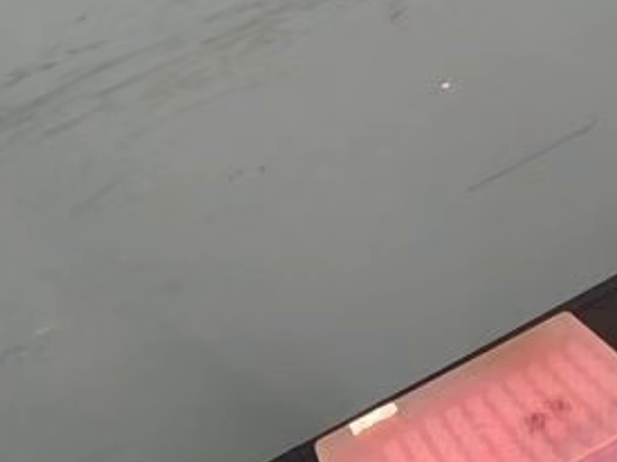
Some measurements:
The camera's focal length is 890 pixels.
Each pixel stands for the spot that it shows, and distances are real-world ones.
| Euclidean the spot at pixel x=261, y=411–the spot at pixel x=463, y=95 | 29.5 cm |
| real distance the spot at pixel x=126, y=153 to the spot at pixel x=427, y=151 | 21.9 cm |
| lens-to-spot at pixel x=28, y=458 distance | 69.5 cm |
